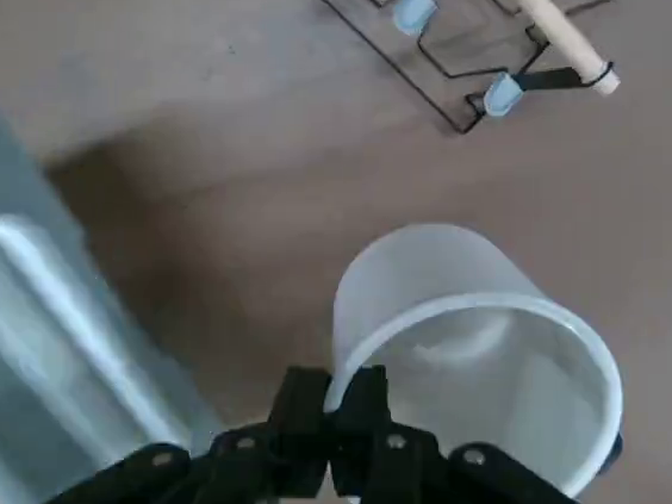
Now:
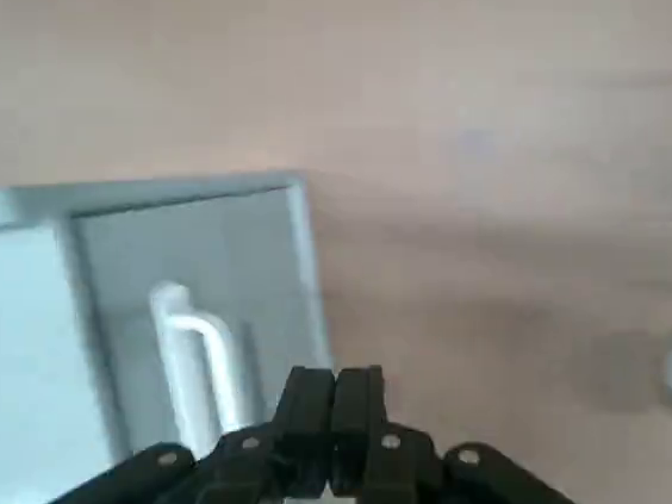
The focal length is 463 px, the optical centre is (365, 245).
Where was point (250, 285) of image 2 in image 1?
out of view
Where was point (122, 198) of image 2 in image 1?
out of view
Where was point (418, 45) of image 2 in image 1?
out of view
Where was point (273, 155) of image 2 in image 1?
out of view
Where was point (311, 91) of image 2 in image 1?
out of view
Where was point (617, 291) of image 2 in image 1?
[288, 177]
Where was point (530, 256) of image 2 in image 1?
[193, 173]
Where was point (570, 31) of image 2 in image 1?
out of view
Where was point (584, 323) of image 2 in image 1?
[274, 219]
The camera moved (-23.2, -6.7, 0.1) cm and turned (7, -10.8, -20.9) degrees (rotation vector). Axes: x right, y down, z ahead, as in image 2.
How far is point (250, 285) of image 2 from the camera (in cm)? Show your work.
In image 1: out of view, so can't triangulate
Depth by eye ≈ 41.5 cm
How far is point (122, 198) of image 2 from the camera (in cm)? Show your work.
In image 1: out of view, so can't triangulate
Depth by eye ≈ 26.7 cm
